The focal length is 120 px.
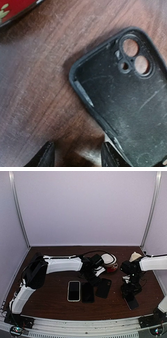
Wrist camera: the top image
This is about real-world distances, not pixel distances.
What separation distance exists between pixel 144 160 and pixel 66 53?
137 mm

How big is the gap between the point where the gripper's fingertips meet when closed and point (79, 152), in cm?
0.8

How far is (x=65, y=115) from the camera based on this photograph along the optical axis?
0.092 meters

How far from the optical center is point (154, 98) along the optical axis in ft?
0.317

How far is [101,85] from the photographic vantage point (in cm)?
9.2

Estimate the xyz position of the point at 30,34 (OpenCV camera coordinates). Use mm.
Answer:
(-45, -42, 87)

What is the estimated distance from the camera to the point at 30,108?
90 millimetres

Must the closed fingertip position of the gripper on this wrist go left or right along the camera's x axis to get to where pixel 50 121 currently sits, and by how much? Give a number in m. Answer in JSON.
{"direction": "left", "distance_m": 0.023}

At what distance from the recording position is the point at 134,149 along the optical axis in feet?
0.320

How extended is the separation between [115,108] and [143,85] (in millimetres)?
32

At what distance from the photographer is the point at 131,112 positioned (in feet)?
0.314

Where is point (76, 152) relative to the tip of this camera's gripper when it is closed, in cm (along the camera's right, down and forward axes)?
(-0.1, 0.8, 0.3)

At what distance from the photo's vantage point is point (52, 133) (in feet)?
0.301

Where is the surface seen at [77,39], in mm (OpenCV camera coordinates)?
(-4, -36, 90)

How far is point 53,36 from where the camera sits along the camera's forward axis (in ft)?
0.292

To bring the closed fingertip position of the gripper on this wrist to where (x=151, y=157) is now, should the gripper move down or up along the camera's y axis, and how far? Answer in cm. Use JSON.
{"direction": "down", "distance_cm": 2.7}

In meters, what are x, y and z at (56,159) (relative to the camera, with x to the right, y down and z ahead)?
(-0.025, 0.073, 0.093)

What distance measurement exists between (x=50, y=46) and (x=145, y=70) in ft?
0.277

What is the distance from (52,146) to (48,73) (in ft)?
0.198

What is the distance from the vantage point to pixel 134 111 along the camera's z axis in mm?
96

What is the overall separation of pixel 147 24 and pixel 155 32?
0.011 m

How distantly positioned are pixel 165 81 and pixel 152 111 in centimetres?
3.2
